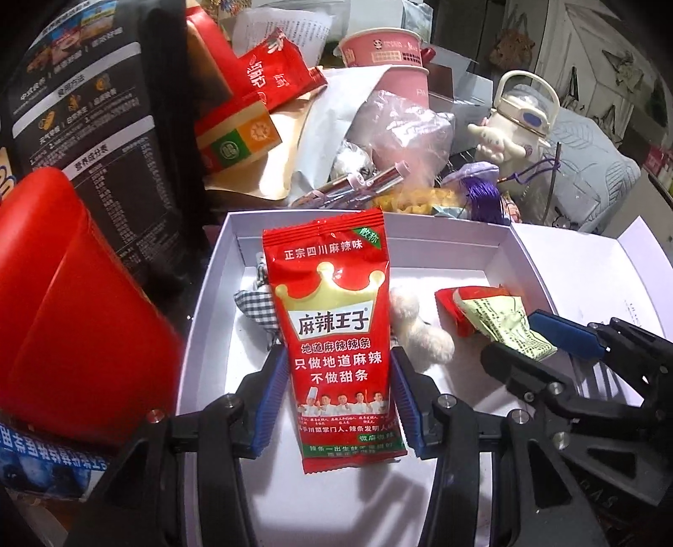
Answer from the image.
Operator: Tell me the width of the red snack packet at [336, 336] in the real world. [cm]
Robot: 4.7 centimetres.
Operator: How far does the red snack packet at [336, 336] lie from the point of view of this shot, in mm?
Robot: 113 millimetres.
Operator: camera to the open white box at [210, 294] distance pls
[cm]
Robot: 13.1 centimetres.
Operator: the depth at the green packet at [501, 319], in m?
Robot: 0.124 metres.
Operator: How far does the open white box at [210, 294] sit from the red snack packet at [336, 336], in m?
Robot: 0.074 metres.
